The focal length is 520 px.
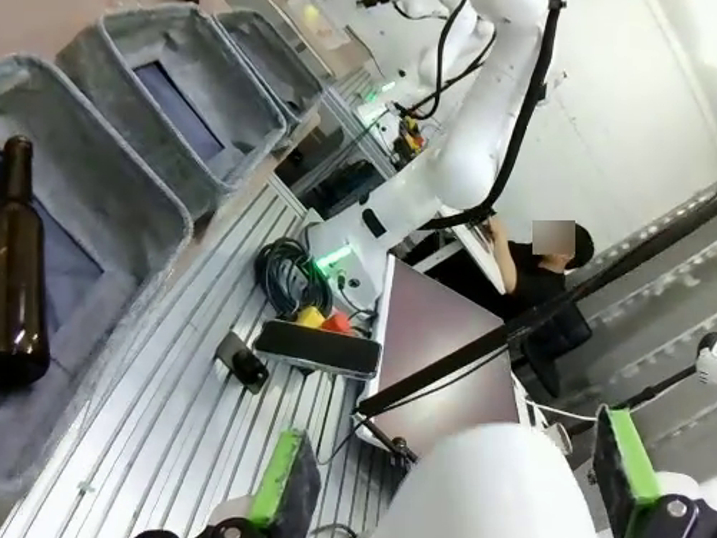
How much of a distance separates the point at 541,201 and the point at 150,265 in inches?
141.82

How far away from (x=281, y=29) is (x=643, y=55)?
106.31 inches

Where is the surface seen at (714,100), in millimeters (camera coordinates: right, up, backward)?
(2478, 1213, -2895)

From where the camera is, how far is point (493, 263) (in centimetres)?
246.1

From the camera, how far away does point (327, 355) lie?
0.662 meters

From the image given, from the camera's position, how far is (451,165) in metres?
0.855

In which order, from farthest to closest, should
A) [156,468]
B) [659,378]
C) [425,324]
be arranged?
[659,378] > [425,324] > [156,468]

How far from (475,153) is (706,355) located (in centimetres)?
91.4

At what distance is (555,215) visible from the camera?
12.035 ft

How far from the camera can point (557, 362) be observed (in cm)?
326.3

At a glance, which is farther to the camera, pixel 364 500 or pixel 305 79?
pixel 305 79

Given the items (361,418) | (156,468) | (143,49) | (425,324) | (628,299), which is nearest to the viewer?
(156,468)

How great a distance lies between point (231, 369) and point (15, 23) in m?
0.527

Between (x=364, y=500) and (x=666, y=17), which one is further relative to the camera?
(x=666, y=17)

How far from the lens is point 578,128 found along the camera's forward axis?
11.061ft

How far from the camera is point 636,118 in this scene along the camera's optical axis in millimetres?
3256

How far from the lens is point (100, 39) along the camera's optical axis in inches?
15.61

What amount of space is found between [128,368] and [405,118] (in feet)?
5.992

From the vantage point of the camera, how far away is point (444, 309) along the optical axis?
120.5cm

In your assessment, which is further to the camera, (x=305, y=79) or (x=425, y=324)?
(x=425, y=324)

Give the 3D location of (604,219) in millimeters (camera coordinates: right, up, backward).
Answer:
(1855, 389, -3613)

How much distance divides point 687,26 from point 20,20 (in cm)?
365.2

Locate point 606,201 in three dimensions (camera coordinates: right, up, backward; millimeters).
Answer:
(1839, 523, -3548)
